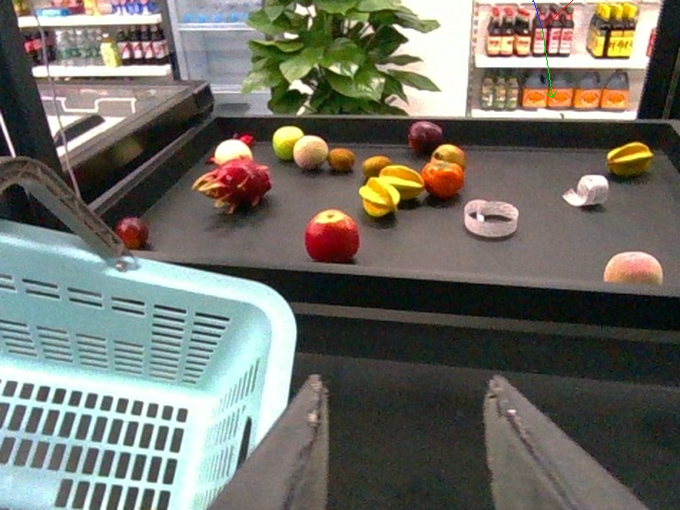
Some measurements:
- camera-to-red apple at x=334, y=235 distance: 38.1 inches
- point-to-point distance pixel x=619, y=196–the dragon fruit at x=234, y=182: 31.1 inches
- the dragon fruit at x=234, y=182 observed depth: 45.1 inches
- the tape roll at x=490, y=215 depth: 43.4 inches
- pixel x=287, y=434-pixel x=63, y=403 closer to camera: Pixel x=287, y=434
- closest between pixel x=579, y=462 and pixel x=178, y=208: Pixel x=579, y=462
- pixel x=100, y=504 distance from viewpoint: 19.3 inches
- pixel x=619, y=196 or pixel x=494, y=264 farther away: Pixel x=619, y=196
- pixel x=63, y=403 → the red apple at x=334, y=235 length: 21.3 inches
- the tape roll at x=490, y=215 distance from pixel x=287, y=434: 42.1 inches
